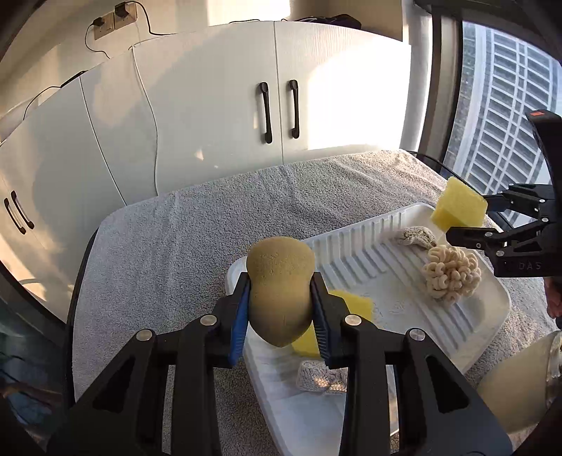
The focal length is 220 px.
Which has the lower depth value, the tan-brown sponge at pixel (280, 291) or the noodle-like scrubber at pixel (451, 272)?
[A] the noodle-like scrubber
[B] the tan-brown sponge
B
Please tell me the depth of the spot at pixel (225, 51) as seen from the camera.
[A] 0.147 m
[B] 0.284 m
B
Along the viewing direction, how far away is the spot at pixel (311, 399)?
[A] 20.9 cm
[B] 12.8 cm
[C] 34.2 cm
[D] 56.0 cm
B
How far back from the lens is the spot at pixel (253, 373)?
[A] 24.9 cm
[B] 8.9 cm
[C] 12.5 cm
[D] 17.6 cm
C
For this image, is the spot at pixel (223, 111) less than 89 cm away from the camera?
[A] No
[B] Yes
B
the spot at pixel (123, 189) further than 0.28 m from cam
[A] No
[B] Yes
B
